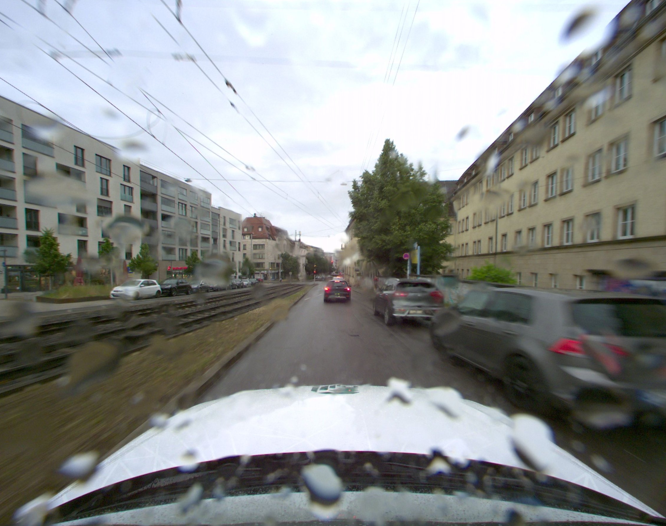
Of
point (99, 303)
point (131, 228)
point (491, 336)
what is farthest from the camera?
point (131, 228)

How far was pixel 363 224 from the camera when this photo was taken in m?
24.9

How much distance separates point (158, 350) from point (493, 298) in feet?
18.8

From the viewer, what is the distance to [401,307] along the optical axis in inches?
347

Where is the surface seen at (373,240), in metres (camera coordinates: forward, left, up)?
(23.61, -3.30, 1.77)

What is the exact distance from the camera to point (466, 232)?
43890 mm

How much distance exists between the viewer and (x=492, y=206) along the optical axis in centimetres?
3434

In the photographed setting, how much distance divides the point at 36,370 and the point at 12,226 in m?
38.2

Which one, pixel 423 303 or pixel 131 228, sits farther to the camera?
pixel 131 228

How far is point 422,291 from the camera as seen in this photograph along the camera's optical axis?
891 centimetres

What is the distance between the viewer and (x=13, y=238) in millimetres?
29954

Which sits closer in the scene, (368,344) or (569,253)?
(368,344)

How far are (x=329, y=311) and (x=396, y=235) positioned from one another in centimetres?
1203

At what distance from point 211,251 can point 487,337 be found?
67.4 meters

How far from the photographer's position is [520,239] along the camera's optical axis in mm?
28164

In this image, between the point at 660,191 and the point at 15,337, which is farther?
the point at 660,191

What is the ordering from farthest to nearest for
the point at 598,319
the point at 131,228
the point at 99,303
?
the point at 131,228, the point at 99,303, the point at 598,319

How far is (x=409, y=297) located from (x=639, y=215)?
15408mm

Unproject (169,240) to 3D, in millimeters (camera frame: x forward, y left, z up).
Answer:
(51509, 29345, 3899)

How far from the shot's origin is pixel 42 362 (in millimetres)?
5087

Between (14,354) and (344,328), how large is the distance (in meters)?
7.10

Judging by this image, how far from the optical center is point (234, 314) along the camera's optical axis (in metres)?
11.3

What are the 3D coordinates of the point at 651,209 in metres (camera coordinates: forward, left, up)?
(14.55, -15.90, 2.63)
